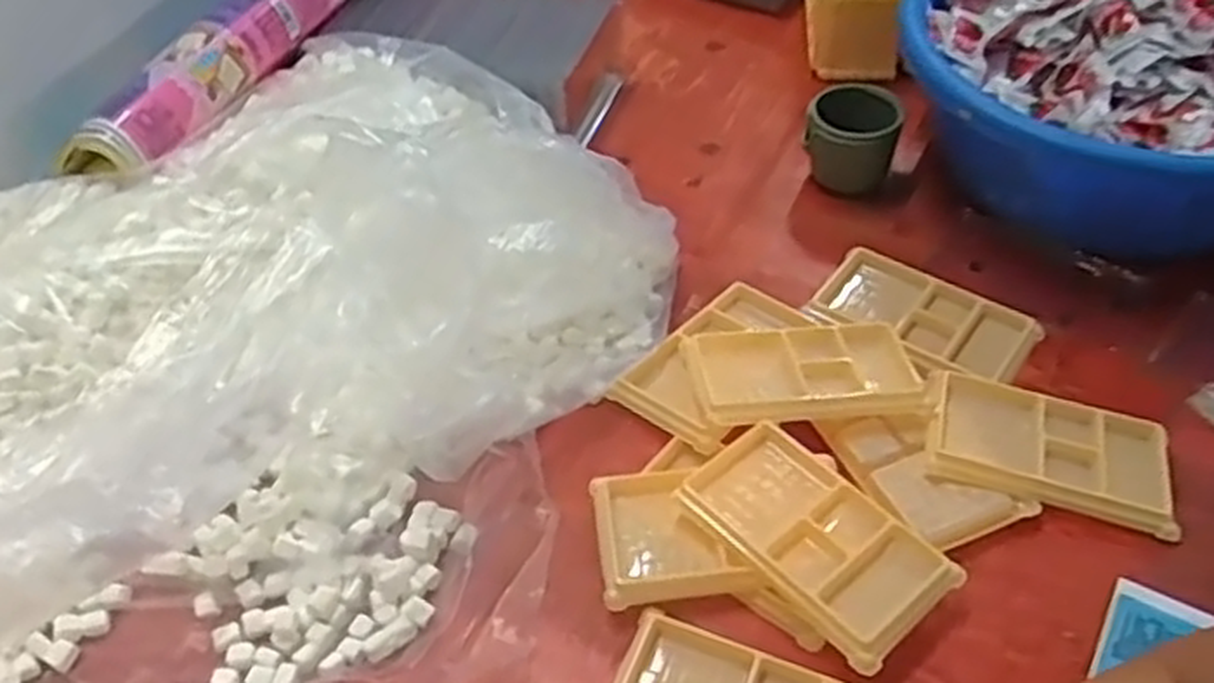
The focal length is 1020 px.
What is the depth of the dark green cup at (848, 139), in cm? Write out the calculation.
Opposite edges: (853, 83), (853, 196)
Real span ~ 8.5 cm
Span in the image = 196 - 83 = 113 px
Depth = focal length * real span / span in the image = 1020 * 8.5 / 113 = 76.7 cm
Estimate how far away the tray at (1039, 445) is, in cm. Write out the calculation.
Opposite edges: (931, 419), (1172, 486)
Real span ~ 14.4 cm
Span in the image = sqrt((1172 - 931)**2 + (486 - 419)**2) = 250 px
Depth = focal length * real span / span in the image = 1020 * 14.4 / 250 = 58.8 cm
